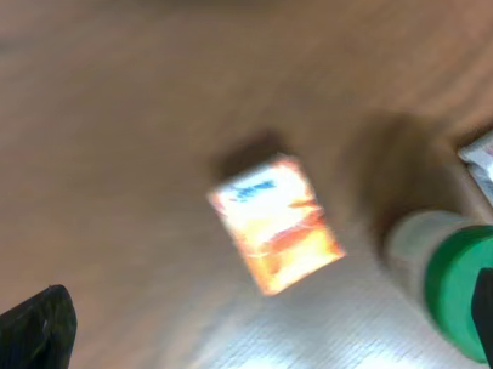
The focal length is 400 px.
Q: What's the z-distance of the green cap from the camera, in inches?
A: approximately 8 in
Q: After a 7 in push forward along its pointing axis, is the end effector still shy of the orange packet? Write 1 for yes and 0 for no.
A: 0
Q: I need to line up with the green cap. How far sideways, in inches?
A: right: 4 in
